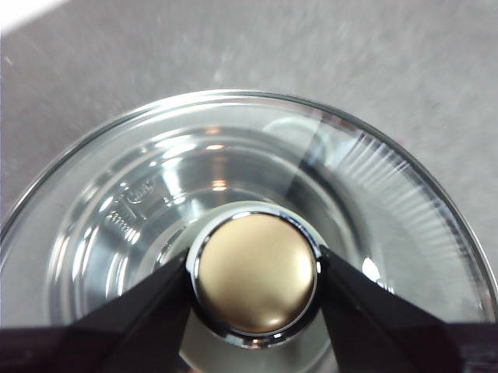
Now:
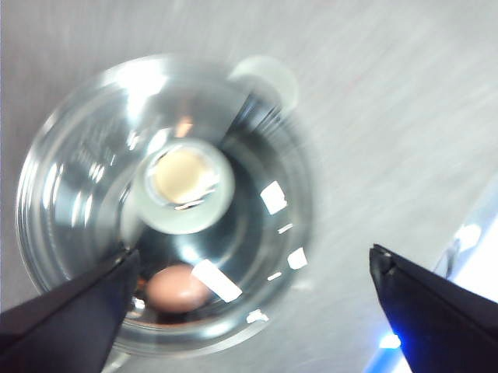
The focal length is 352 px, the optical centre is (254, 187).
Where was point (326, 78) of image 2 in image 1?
hidden
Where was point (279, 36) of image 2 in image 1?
[323, 96]
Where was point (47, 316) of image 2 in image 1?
on the gripper
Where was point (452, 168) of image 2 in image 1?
out of view
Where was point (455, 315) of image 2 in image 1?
on the gripper
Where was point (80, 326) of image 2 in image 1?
on the gripper
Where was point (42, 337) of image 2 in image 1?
on the gripper
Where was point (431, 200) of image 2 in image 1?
out of view
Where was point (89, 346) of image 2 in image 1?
on the gripper
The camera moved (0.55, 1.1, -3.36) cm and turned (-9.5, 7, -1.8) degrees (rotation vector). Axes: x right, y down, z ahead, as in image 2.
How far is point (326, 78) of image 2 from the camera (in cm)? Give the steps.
In image 1: hidden, so can't triangulate
Estimated depth ≈ 51.2 cm
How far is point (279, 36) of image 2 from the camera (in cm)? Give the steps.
In image 1: (323, 96)
Lens distortion: small
Without the rotation = (323, 96) rotated by (9.5, -7, 1.8) degrees = (286, 34)
Parallax in x = 286 - 279 = 7 px, too small to triangulate
Estimated depth ≈ 51.4 cm
